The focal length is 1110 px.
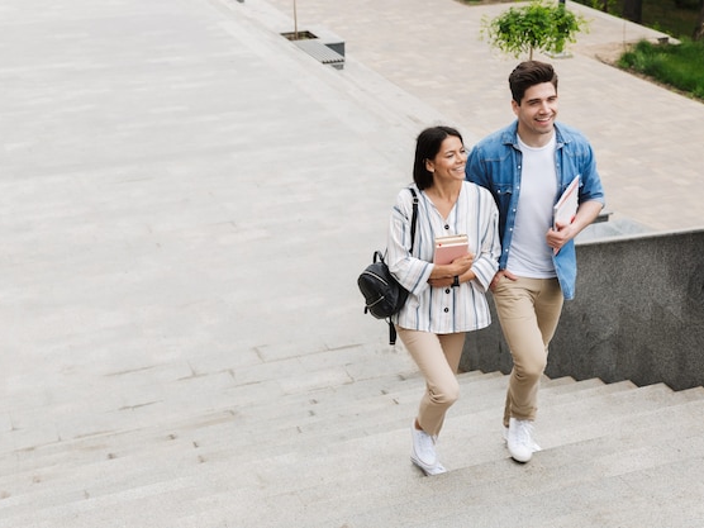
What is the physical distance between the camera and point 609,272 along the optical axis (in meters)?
6.45

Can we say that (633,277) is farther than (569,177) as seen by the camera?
Yes

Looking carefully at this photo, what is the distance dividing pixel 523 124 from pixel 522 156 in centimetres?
13

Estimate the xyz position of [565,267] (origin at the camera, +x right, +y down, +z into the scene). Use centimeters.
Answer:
(91, 2, 474)

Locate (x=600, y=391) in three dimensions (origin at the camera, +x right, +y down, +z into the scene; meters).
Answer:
(1.44, 0.74, 6.42)

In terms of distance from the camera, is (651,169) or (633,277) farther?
(651,169)

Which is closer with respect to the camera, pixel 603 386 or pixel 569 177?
pixel 569 177

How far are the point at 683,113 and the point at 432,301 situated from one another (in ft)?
40.5

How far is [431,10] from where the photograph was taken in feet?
73.6

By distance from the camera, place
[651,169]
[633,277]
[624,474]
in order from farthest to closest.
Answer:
[651,169] > [633,277] > [624,474]

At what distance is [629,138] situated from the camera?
14696mm

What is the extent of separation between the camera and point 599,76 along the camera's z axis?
17665mm

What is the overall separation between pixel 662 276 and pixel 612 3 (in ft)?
60.6

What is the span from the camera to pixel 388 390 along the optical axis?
287 inches

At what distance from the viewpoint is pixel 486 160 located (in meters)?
4.68

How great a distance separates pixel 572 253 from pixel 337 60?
1219 centimetres

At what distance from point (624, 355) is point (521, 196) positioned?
2.32 metres

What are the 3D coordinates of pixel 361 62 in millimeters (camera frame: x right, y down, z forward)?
(158, -3342, 18360)

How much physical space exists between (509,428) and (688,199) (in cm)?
845

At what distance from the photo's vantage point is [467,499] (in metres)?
4.40

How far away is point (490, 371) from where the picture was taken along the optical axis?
7.62 meters

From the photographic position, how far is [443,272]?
4.52 m

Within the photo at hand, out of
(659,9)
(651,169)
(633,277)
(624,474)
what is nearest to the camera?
(624,474)
